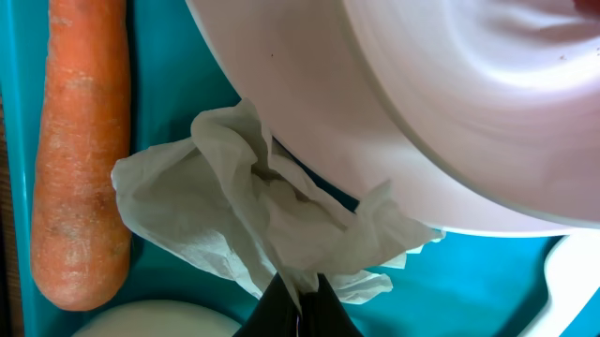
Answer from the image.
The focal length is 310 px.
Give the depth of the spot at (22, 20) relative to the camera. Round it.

About 8 cm.

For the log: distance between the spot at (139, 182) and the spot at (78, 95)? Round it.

About 3 cm.

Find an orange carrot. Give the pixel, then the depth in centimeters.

(81, 149), 8 cm

